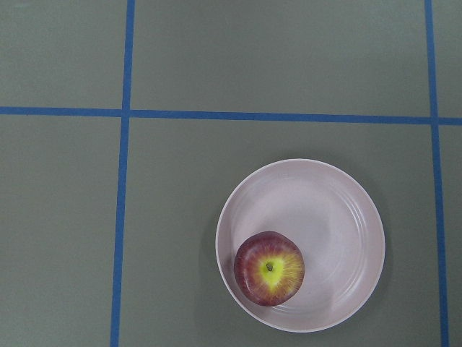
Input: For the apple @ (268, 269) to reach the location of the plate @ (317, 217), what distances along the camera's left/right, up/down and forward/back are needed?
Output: right by 6.8 cm; up by 4.5 cm; forward by 7.2 cm
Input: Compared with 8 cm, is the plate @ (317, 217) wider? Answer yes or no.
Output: yes
